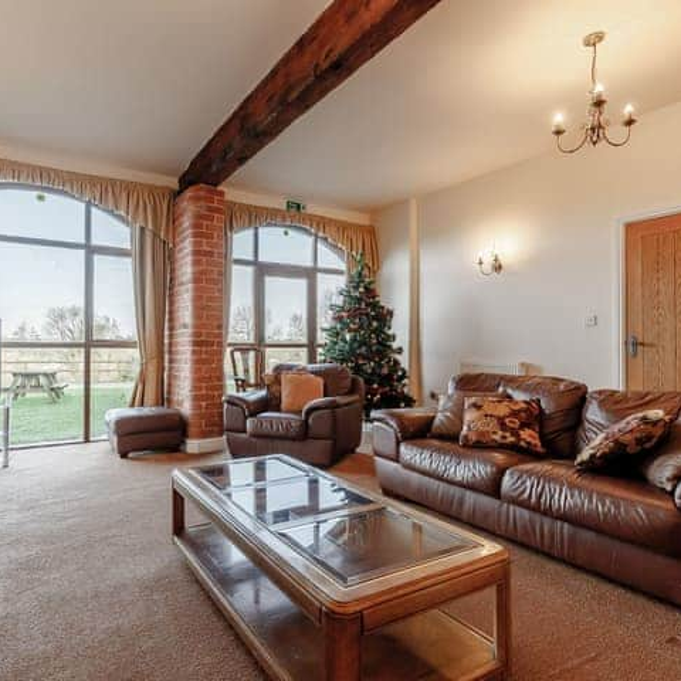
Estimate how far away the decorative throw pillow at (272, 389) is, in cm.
441.8
